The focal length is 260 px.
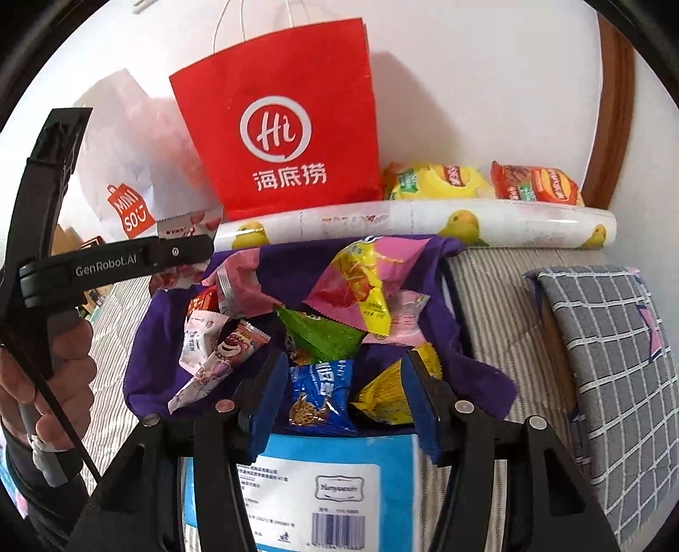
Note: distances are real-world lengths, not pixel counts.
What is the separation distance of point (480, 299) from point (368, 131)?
22.1 centimetres

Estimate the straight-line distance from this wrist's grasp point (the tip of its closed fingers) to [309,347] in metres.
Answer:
0.075

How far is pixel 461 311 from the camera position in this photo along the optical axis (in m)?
0.219

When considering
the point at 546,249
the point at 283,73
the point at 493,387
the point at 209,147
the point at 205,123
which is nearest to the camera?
the point at 493,387

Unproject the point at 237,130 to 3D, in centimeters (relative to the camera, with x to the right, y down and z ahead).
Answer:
(-12.4, -18.2, 24.3)

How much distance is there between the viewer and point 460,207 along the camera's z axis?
0.870ft

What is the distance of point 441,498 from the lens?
0.470 feet

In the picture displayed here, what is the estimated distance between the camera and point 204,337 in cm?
22.5

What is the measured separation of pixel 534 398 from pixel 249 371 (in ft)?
0.895

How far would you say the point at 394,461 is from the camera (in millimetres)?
124

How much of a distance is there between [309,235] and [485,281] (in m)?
0.211

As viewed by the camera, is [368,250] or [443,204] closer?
[368,250]

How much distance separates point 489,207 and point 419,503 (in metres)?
0.296

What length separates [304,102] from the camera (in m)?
0.219

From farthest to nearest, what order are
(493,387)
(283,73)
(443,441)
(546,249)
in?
(546,249) > (283,73) > (493,387) > (443,441)

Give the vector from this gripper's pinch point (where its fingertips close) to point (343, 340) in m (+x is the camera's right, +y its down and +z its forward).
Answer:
(-0.003, 0.006, 0.081)

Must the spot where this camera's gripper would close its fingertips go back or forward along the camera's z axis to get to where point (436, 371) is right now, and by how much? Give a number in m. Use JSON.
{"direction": "forward", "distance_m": 0.057}

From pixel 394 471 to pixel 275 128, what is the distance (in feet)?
1.064

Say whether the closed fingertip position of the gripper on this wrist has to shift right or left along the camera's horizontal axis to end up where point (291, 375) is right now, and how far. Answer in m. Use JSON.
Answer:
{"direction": "left", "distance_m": 0.043}

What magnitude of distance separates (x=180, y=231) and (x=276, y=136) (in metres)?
0.156

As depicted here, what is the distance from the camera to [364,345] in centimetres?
22.6

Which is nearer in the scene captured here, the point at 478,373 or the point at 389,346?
the point at 478,373

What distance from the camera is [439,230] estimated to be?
272mm

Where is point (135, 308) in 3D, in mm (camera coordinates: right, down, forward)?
(-336, 31, 318)

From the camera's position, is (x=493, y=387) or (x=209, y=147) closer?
(x=493, y=387)

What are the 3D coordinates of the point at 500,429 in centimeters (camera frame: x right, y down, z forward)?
(5.2, 4.7, 6.6)

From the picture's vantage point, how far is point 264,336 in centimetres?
25.2
